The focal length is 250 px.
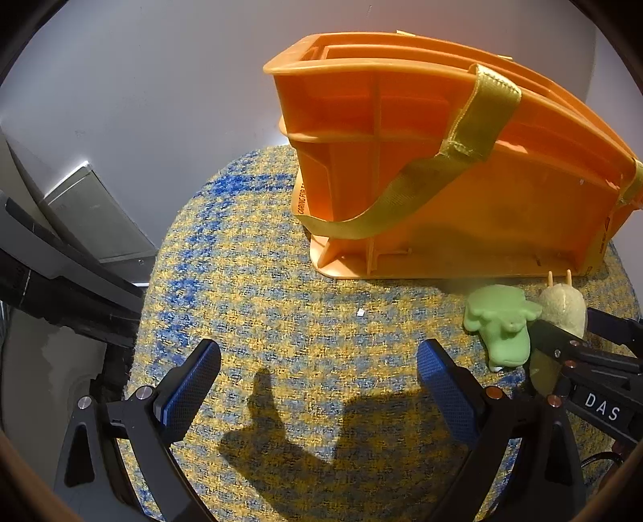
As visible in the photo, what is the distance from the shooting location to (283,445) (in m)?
0.121

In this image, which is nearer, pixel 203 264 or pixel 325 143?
pixel 325 143

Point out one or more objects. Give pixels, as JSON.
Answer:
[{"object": "grey metal panel", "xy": [93, 217]}, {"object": "pale wall", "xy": [161, 88]}]

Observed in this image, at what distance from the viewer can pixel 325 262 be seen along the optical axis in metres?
0.174

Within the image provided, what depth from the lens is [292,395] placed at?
5.44 inches

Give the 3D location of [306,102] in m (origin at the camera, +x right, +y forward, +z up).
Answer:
(-0.005, 0.072, 0.058)

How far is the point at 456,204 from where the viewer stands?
0.121 meters

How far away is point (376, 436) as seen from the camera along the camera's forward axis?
4.83 inches

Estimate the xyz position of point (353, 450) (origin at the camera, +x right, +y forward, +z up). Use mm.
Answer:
(20, 118, -110)

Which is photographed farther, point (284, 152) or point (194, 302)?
point (284, 152)

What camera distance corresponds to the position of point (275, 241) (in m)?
0.199

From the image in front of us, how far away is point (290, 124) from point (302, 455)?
17.0cm

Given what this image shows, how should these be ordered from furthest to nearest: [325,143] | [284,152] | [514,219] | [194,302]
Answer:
[284,152], [194,302], [514,219], [325,143]

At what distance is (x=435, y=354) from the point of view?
9.3 centimetres

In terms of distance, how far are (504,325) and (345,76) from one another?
155 millimetres

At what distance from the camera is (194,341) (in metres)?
0.155

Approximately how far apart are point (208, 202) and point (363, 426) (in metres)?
0.242

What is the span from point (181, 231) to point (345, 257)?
0.162 metres
